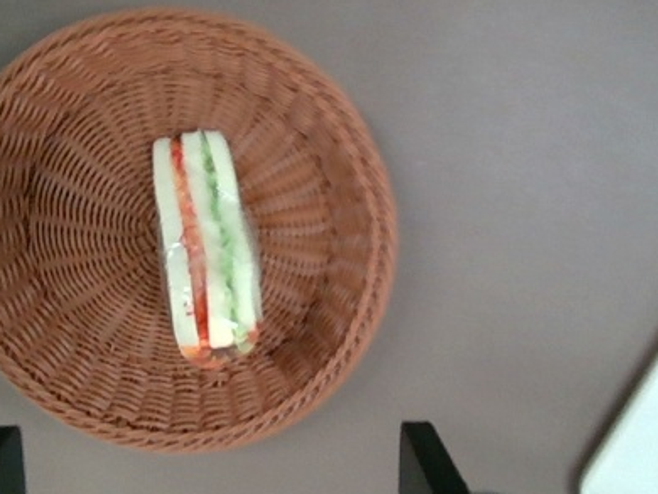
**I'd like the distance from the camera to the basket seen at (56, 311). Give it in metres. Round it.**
0.47 m.

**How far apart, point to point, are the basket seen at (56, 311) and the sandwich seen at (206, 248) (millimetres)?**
151 mm.

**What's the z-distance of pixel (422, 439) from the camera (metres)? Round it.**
0.17 m.

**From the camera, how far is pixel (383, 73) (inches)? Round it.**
17 in.

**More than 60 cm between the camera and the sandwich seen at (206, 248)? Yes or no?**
No.

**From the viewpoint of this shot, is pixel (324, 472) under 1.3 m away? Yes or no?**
Yes.

